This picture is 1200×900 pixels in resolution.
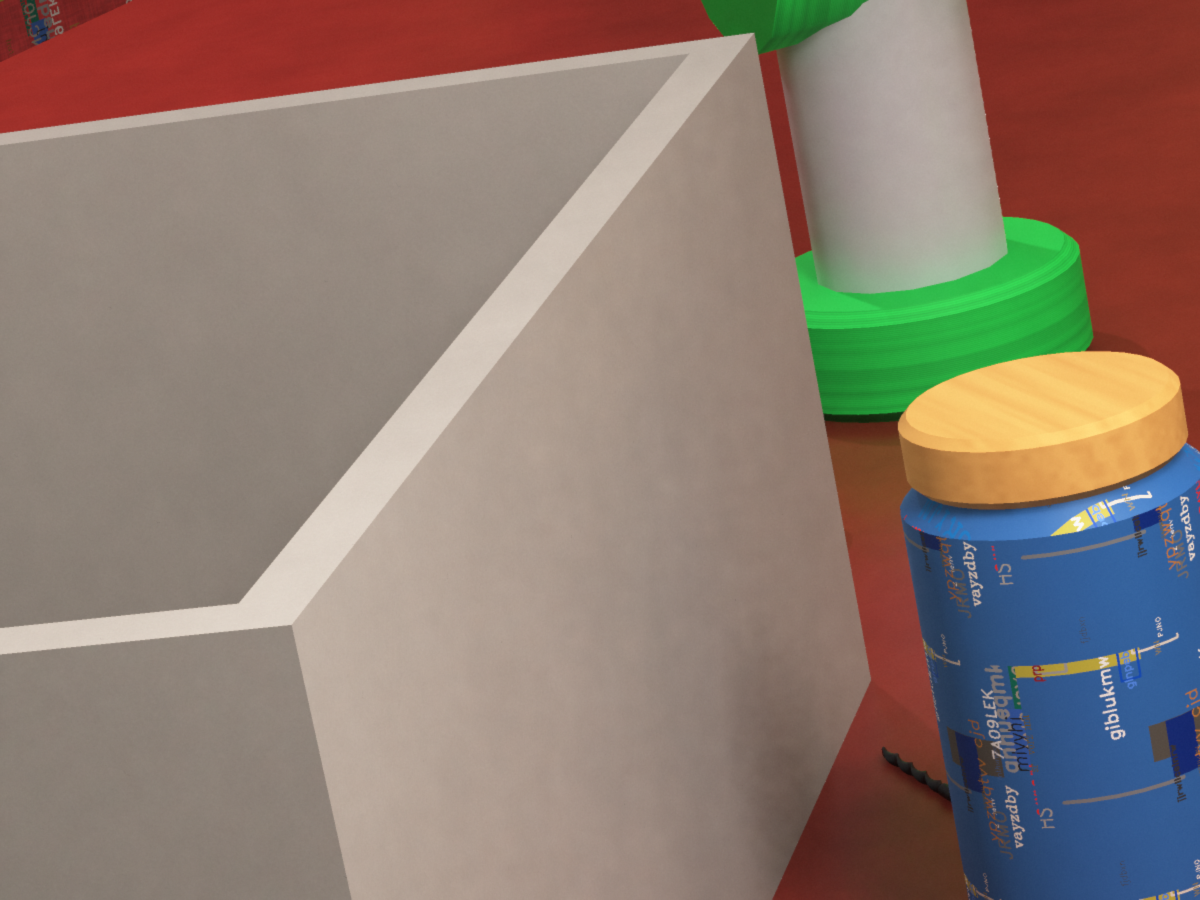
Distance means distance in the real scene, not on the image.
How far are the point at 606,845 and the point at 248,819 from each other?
6.51 inches

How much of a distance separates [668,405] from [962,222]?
0.391 meters

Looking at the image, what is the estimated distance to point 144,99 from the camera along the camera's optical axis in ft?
6.711

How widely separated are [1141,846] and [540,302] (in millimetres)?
167

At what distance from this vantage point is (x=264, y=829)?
0.782 meters

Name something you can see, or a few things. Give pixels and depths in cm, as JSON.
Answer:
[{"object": "jar", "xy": [1062, 622], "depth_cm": 94.1}]

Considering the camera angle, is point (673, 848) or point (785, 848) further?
point (785, 848)

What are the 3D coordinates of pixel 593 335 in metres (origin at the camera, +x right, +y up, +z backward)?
(-0.001, 0.024, -0.966)

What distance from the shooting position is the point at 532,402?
918 mm

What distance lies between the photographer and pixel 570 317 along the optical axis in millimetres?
951

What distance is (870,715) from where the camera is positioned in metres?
1.161

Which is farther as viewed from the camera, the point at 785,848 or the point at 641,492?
the point at 785,848

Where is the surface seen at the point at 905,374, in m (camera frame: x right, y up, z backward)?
(0.090, 0.022, -1.381)

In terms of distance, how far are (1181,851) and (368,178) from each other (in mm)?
305

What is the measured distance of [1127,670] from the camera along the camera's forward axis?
945 millimetres

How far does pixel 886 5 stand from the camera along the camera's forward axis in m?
1.370

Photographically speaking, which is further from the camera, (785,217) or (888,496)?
(888,496)

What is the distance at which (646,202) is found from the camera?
1.019 metres
